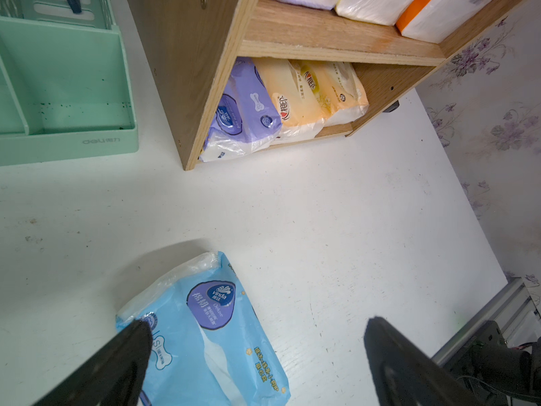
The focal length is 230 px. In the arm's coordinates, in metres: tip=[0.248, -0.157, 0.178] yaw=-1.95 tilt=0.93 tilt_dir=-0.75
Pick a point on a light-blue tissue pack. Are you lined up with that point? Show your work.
Light-blue tissue pack: pixel (213, 361)
Going straight down, the gripper lands at: (201, 312)
Error right in the picture ≈ 0.013 m
Error up in the picture ≈ -0.035 m
Picture right, in the arm's axes = (cos(yaw), sin(yaw)) = (cos(-1.95), sin(-1.95)) = (-0.370, -0.929)
Picture up, in the arm's axes = (-sin(yaw), cos(yaw)) = (0.929, -0.370)
Move = error right * picture right + error up * picture up = 0.013 * (-0.370, -0.929) + (-0.035) * (0.929, -0.370) = (-0.037, 0.001) m
Target = tip + move = (0.248, -0.157) + (-0.037, 0.001) = (0.211, -0.156) m
Length of the move = sqrt((-0.037)^2 + 0.001^2) = 0.037 m
Lined up (within 0.02 m)? 0.037 >= 0.02, so no
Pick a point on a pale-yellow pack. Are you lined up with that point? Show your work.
Pale-yellow pack: pixel (285, 83)
Going straight down, the gripper lands at: (201, 312)
Error right in the picture ≈ 0.081 m
Error up in the picture ≈ 0.252 m
Picture right, in the arm's axes = (cos(yaw), sin(yaw)) = (cos(-1.95), sin(-1.95)) = (-0.370, -0.929)
Picture up, in the arm's axes = (-sin(yaw), cos(yaw)) = (0.929, -0.370)
Move = error right * picture right + error up * picture up = 0.081 * (-0.370, -0.929) + 0.252 * (0.929, -0.370) = (0.204, -0.168) m
Target = tip + move = (0.248, -0.157) + (0.204, -0.168) = (0.452, -0.325) m
Length of the move = sqrt(0.204^2 + (-0.168)^2) = 0.264 m
Lined up (within 0.02 m)? 0.264 >= 0.02, so no
